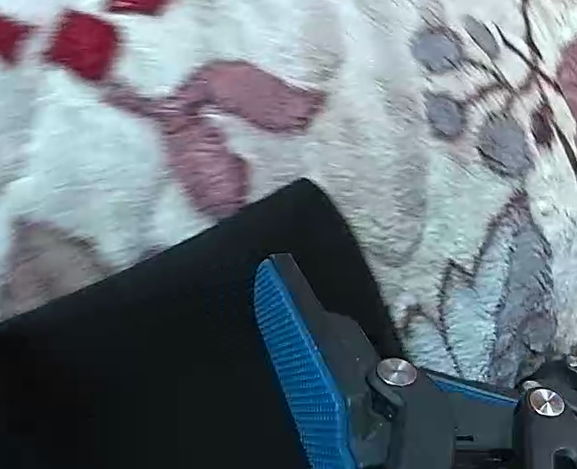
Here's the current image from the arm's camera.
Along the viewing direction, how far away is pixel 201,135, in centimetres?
17.6 centimetres.

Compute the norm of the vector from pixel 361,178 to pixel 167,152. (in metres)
0.074 metres.

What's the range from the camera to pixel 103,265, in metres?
0.152 metres.

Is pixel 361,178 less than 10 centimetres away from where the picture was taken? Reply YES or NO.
NO.

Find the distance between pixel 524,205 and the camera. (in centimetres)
22.9 centimetres.

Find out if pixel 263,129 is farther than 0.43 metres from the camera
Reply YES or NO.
NO.

